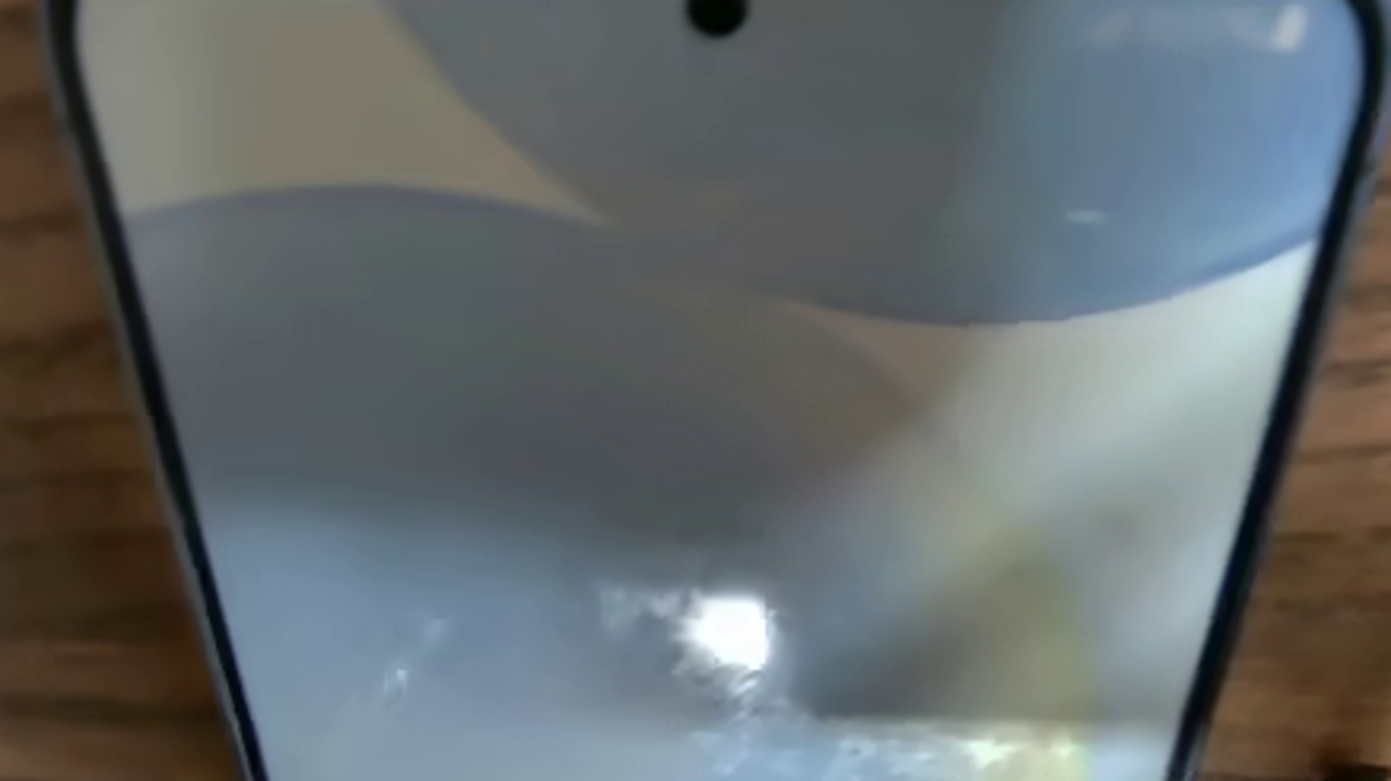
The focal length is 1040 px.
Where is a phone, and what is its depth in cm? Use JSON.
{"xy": [725, 255], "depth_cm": 6.0}
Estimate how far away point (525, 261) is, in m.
0.060
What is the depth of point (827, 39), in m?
0.055
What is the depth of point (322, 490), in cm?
6.8
